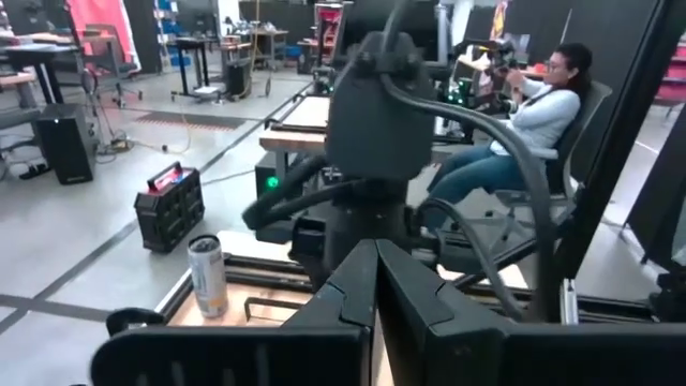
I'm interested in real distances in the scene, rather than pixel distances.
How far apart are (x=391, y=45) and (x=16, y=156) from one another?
4295mm

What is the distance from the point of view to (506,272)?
2.583ft

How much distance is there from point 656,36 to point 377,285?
23.14 inches

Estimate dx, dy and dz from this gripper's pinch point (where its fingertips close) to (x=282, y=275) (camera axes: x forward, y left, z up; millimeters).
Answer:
(660, 149, -156)

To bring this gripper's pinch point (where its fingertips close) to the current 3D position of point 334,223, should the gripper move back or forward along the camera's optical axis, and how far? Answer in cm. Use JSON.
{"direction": "forward", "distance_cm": 11.6}

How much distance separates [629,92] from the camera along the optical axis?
48.6cm

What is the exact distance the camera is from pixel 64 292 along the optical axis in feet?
6.017

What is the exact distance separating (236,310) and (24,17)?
15.092ft

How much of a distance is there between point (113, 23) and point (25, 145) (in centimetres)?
256.5

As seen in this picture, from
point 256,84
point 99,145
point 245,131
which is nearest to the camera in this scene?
point 99,145

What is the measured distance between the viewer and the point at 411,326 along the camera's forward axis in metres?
0.069

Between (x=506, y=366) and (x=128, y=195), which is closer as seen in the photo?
(x=506, y=366)

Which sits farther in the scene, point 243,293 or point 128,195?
point 128,195

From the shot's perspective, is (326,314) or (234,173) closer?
(326,314)

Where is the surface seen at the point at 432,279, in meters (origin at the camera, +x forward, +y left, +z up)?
(0.076, -0.019, -0.018)

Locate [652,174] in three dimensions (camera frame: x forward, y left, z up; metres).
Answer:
(2.361, -2.110, 0.149)

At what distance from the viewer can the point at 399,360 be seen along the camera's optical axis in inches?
3.10

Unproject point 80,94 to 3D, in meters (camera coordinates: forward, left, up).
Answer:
(4.063, 3.127, 1.194)

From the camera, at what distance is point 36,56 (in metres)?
3.194

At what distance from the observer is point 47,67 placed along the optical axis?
3393mm

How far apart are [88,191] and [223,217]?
1277 mm

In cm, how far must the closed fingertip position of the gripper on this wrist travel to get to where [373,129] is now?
9.5

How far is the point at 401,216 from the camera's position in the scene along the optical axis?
8.78 inches

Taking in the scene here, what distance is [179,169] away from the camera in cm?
233.1

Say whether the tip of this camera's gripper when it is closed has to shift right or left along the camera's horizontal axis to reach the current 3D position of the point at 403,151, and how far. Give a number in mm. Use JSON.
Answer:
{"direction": "right", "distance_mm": 22}

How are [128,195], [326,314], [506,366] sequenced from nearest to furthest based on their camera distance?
[506,366] < [326,314] < [128,195]

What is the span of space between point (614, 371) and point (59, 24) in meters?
5.273
